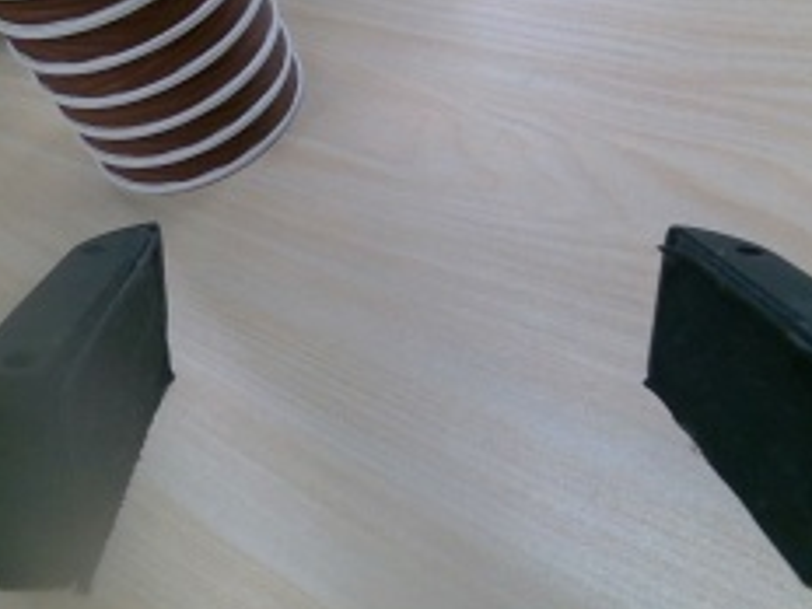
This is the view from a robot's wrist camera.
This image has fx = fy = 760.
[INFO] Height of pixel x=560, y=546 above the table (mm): 0
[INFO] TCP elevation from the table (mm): 91
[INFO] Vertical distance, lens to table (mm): 181
